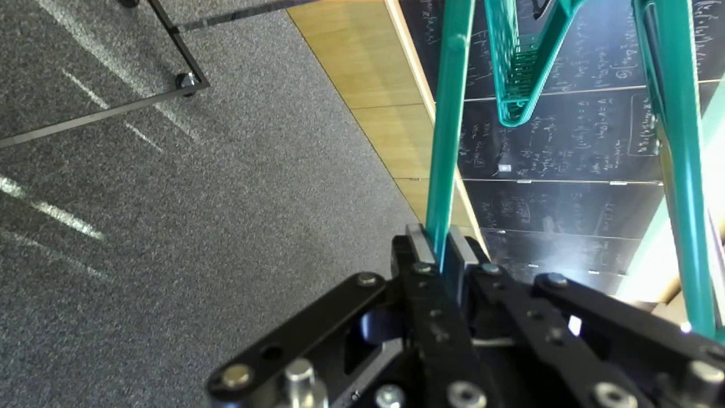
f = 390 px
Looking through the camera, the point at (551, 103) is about 8.4 ft away.
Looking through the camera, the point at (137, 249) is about 5.2 ft away.
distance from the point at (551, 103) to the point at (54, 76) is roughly 8.6 ft
